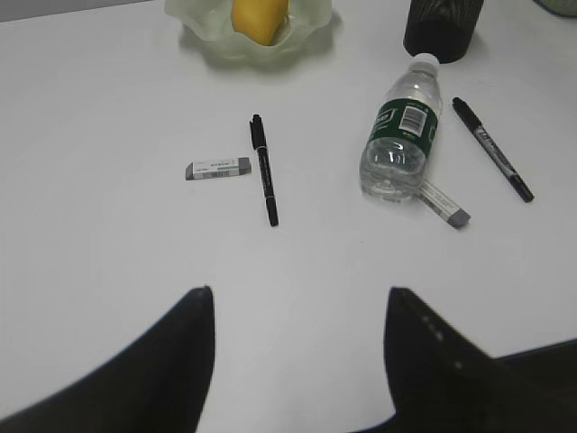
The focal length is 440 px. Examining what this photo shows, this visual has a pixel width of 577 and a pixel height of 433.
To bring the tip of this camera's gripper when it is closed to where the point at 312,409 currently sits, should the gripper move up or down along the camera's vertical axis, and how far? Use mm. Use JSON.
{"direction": "down", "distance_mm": 113}

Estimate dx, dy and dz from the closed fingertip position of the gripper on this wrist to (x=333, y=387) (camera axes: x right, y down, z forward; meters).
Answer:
(0.030, 0.101, 0.206)

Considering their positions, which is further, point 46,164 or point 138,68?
point 138,68

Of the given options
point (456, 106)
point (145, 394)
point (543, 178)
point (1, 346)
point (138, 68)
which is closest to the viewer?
point (145, 394)

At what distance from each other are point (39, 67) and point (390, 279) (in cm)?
49.9

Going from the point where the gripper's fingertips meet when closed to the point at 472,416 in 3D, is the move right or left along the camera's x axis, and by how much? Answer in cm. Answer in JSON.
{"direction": "right", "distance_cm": 2.5}

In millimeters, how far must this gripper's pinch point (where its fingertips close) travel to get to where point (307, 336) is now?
239

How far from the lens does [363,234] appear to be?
1.311ft

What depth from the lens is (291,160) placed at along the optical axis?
17.92 inches

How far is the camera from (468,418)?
0.068m

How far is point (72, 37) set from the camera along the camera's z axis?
0.595m

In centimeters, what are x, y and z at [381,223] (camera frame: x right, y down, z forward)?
(8.6, 2.0, 40.7)

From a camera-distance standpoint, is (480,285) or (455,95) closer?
(480,285)

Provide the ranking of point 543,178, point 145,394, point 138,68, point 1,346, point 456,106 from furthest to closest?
1. point 138,68
2. point 456,106
3. point 543,178
4. point 1,346
5. point 145,394

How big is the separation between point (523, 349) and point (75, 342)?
0.345 m

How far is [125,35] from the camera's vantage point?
59.3 centimetres

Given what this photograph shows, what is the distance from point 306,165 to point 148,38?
0.303 metres

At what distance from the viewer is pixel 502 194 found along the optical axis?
0.420 meters

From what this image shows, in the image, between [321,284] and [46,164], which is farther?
[46,164]

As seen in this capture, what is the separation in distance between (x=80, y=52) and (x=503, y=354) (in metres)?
0.579

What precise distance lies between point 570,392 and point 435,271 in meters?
0.123

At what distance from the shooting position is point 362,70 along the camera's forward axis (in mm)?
533

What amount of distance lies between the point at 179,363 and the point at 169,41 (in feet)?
1.850

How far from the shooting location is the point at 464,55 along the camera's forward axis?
0.541m

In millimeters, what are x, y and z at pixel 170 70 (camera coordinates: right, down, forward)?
(-144, -160, 547)

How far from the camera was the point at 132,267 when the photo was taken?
15.34 inches

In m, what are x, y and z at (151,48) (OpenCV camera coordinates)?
(-0.176, -0.196, 0.575)
